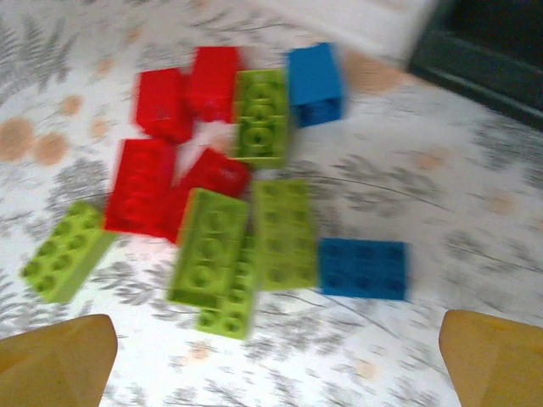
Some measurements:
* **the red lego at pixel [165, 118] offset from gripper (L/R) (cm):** left 7.0
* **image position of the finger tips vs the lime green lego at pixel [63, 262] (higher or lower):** lower
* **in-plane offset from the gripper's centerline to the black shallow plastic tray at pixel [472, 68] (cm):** right 10.8, up 6.3
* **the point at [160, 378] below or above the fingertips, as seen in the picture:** below
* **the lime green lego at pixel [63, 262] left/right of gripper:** left
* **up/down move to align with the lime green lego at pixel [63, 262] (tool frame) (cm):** down 5.1
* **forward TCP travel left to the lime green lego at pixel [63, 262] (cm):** 10.5
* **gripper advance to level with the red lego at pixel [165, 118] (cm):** 14.7
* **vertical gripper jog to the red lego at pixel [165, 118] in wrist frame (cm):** up 3.1
